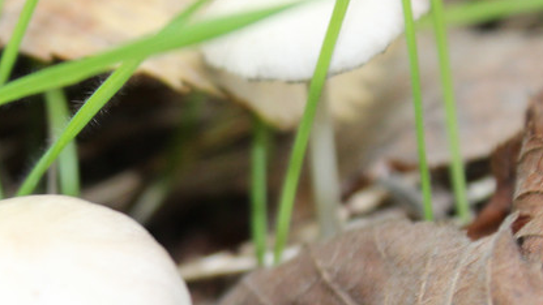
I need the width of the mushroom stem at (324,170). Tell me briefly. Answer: Roughly 3 millimetres.
